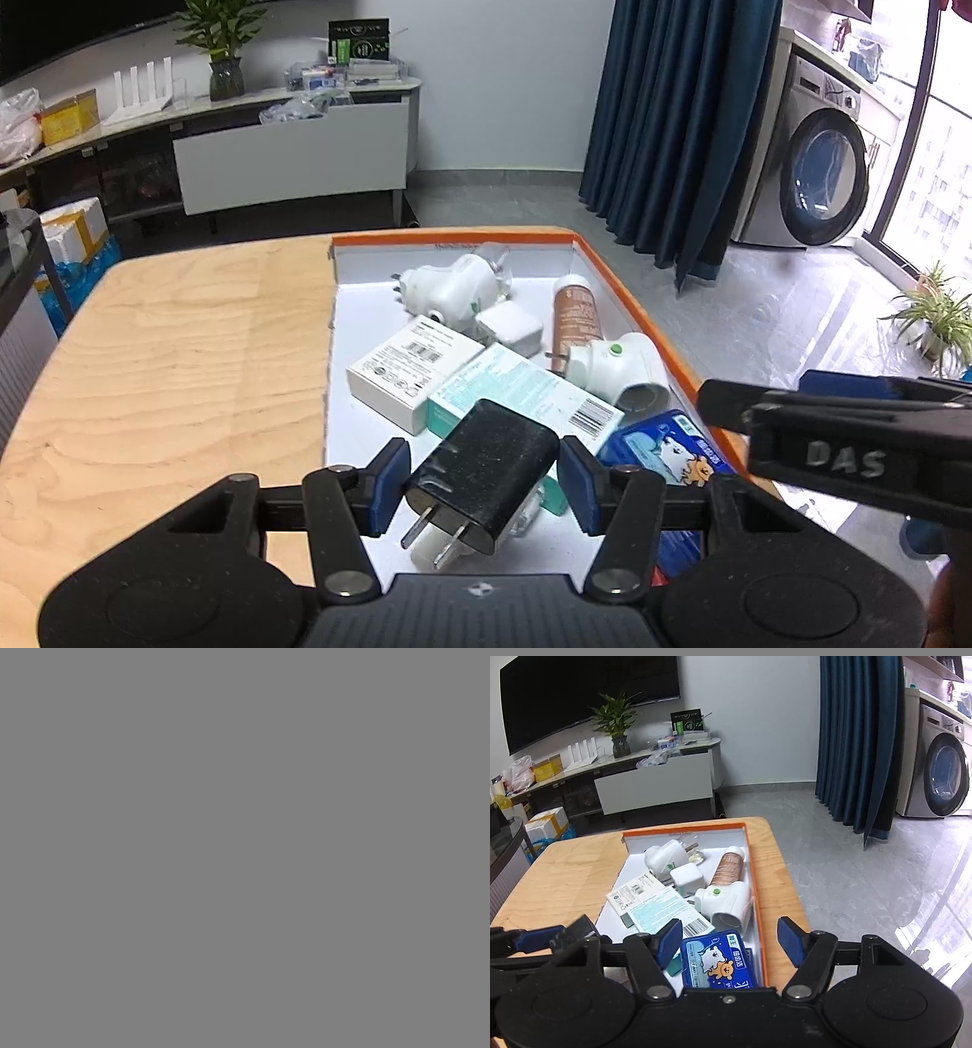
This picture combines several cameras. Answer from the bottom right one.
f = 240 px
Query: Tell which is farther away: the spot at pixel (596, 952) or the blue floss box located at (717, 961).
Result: blue floss box located at (717, 961)
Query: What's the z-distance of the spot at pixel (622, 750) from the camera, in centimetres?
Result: 120.5
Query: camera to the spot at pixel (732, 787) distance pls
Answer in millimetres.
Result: 1682
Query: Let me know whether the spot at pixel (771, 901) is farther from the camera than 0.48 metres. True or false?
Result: false
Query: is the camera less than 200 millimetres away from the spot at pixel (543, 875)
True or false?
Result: false
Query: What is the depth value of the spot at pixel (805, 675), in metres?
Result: 1.205
